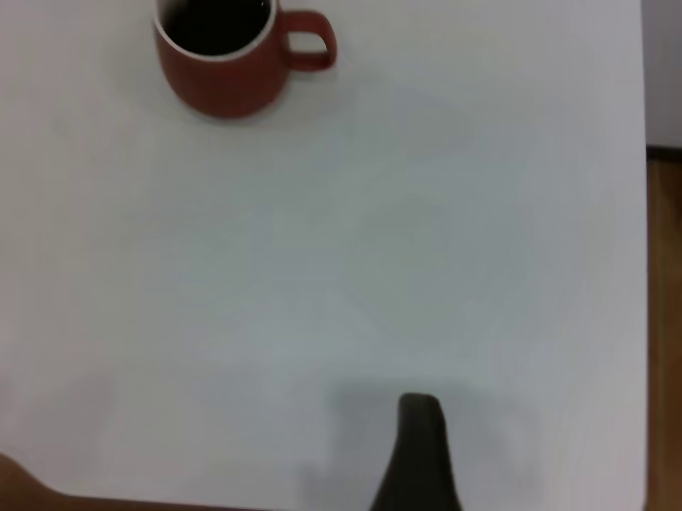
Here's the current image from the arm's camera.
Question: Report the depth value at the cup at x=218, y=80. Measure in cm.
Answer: 43.9 centimeters

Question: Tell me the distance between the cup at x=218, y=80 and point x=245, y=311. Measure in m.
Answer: 0.164 meters

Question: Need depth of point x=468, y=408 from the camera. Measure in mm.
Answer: 471 millimeters

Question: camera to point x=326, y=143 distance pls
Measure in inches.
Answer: 20.0 inches

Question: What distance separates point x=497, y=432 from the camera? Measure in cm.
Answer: 47.0 centimeters

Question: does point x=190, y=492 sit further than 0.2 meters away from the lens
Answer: Yes

